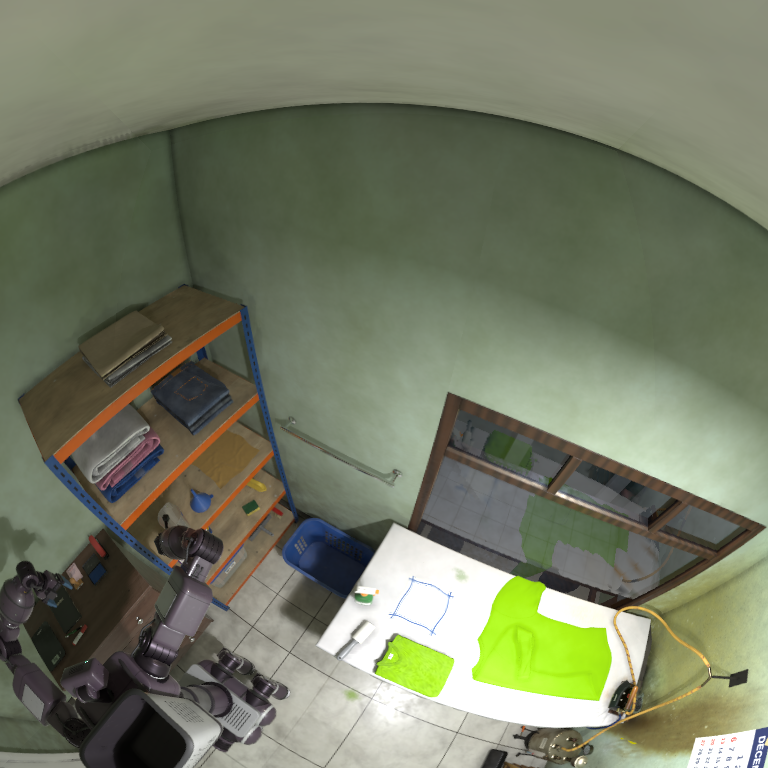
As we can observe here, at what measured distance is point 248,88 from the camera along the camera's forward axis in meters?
0.32

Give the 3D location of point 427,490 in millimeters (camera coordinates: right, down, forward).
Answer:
(187, 457, 1424)

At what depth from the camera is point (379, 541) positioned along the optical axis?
204.2 cm

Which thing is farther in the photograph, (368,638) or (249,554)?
(249,554)

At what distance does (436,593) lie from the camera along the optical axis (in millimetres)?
1385

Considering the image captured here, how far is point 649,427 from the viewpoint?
0.76 meters

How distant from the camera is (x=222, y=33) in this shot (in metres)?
0.10

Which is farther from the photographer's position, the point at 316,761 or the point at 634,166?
the point at 316,761

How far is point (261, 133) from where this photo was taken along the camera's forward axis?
31.31 inches

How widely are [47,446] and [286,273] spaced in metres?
0.96

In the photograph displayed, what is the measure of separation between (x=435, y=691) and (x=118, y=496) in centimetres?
146.7

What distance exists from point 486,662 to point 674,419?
4.100 ft

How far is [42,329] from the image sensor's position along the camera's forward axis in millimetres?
792

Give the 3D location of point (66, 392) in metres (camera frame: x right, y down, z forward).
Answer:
(-1.059, 0.028, 0.805)

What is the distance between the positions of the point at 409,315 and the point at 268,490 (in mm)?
1590

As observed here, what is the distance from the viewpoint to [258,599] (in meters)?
1.92

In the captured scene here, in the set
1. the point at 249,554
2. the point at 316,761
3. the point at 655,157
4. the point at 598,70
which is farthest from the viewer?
the point at 249,554

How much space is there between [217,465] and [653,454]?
6.222ft

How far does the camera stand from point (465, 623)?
50.20 inches

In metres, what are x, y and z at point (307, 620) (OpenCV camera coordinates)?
(-0.503, 1.555, 1.861)

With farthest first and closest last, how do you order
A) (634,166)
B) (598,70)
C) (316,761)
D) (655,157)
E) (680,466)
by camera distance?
(316,761), (680,466), (634,166), (655,157), (598,70)

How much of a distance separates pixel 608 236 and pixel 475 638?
159.3cm

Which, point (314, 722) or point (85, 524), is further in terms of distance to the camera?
point (314, 722)
